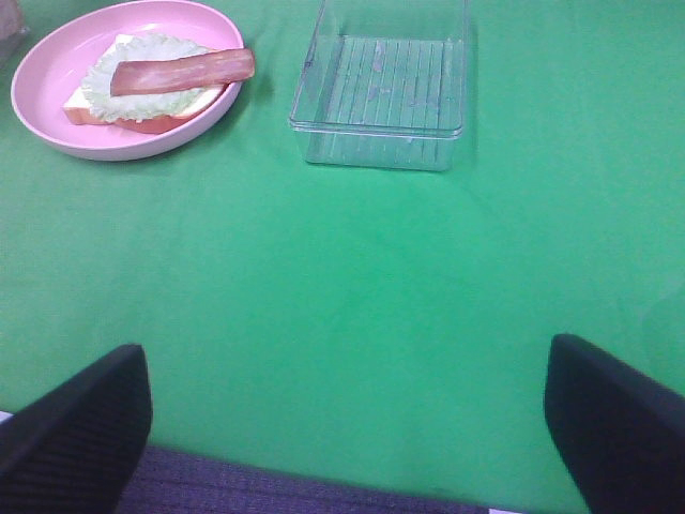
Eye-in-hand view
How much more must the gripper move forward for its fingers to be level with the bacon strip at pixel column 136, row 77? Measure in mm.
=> Approximately 357 millimetres.
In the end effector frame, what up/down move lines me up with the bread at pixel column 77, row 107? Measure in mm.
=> Moving 13 millimetres up aligns it.
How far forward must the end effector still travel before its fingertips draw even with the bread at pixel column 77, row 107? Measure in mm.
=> About 362 millimetres, forward only.
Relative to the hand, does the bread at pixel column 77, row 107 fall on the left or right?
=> Left.
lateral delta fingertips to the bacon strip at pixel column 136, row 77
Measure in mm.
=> 160 millimetres left or so.
